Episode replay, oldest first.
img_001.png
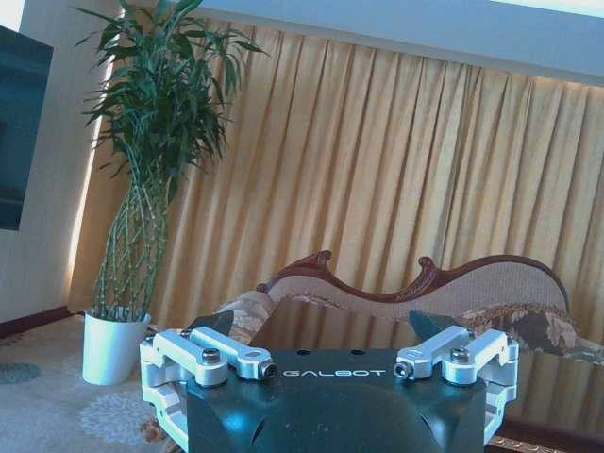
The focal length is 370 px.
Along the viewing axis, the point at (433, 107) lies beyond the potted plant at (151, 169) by 61 cm.
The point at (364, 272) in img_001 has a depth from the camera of 261 cm.
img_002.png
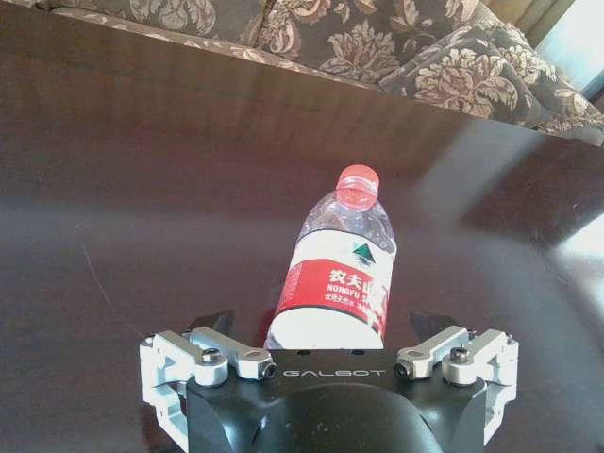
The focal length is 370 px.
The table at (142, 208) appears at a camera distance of 26 cm.
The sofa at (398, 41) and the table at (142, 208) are 134 cm apart.
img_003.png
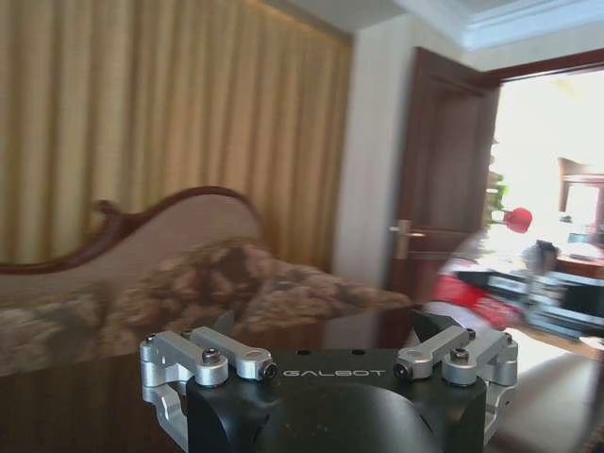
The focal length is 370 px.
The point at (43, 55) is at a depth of 177 cm.
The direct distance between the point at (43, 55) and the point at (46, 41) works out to 7 cm.
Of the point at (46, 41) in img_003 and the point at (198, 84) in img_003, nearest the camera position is the point at (46, 41) in img_003.
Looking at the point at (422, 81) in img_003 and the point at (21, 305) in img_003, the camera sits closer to the point at (21, 305) in img_003.
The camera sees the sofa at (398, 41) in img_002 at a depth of 133 cm.
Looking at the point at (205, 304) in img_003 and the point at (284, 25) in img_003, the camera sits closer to the point at (205, 304) in img_003.
